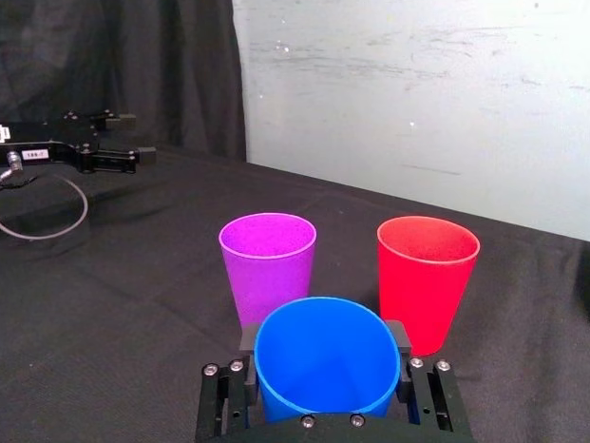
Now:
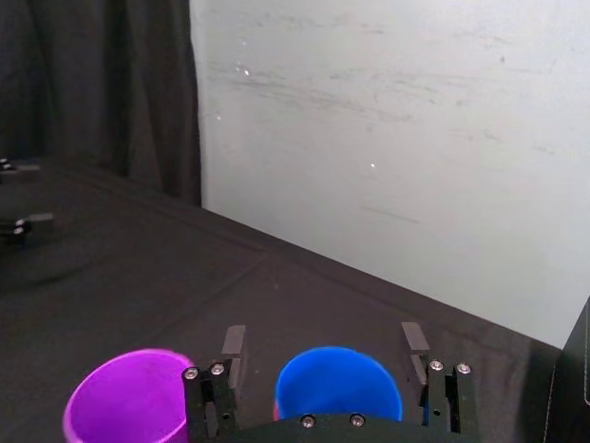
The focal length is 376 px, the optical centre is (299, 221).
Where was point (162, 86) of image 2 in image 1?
[210, 69]
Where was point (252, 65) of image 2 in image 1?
[291, 41]
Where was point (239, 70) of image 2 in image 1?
[279, 48]
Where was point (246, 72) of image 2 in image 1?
[286, 49]
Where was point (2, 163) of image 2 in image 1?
[107, 113]
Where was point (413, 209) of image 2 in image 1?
[454, 162]
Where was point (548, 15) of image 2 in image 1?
out of view
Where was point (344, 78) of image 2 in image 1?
[381, 43]
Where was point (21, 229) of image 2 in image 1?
[133, 157]
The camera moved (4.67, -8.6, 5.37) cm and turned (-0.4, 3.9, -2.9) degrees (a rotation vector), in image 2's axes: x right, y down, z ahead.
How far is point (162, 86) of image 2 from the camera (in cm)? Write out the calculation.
In image 1: (210, 69)
Lens distortion: small
Corrected for the turn = (210, 69) rotated by (0.4, -3.9, 2.9) degrees = (190, 58)
Parallax in x = 190 - 162 = 28 px
Pixels from centre = 190 - 299 = -109 px
Depth = (focal length * move right - pixels from centre * move ahead) / parallax = (376 * 4.67 - (-109) * 5.37) / 28 = (1755.92 - (-585.33)) / 28 = 2341.25 / 28 = 83.6 cm
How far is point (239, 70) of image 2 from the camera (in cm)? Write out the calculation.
In image 1: (279, 48)
Lens distortion: small
Corrected for the turn = (279, 48) rotated by (0.4, -3.9, 2.9) degrees = (262, 42)
Parallax in y = 42 - 70 = -28 px
Pixels from centre = 42 - 221 = -179 px
Depth = (focal length * move down - pixels from centre * move ahead) / parallax = (376 * (-8.6) - (-179) * 5.37) / (-28) = (-3233.6 - (-961.23)) / (-28) = -2272.37 / (-28) = 81.2 cm
